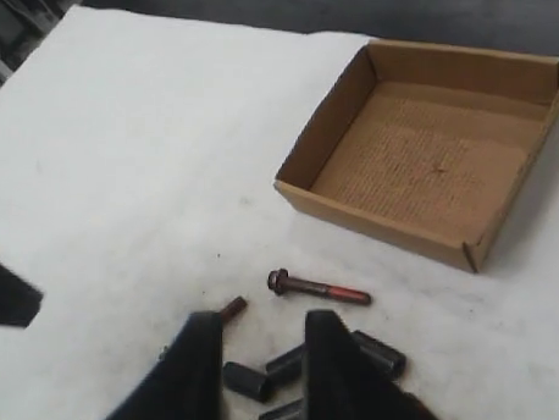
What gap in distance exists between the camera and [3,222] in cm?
62.2

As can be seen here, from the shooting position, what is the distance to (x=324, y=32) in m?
0.581

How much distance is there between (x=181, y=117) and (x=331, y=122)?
0.603 ft

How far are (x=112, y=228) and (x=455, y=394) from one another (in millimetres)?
332

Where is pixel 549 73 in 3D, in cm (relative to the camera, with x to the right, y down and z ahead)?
(18.3, -9.2, 41.0)

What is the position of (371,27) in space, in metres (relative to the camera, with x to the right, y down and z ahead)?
(0.086, -0.170, 0.556)

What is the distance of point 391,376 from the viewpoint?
1.208 feet

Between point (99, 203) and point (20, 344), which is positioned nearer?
point (20, 344)

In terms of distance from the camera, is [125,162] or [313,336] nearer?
[313,336]

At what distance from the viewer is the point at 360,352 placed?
100mm

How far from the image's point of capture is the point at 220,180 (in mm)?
528

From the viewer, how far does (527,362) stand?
1.150 ft

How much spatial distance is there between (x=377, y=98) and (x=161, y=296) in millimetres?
242

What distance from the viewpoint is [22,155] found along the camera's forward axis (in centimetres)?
67.7

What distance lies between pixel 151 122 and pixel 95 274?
6.81 inches

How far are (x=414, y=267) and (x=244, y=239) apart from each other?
13.9 cm

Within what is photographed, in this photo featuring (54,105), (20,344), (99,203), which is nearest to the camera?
(20,344)

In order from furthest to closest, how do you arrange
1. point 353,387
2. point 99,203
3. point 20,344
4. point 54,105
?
point 54,105
point 99,203
point 20,344
point 353,387

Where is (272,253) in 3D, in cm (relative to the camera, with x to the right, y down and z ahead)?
(-0.5, 3.3, 46.3)

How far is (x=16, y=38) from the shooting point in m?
2.368

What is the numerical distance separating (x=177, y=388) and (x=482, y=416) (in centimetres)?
30.2

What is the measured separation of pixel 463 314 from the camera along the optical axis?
379mm
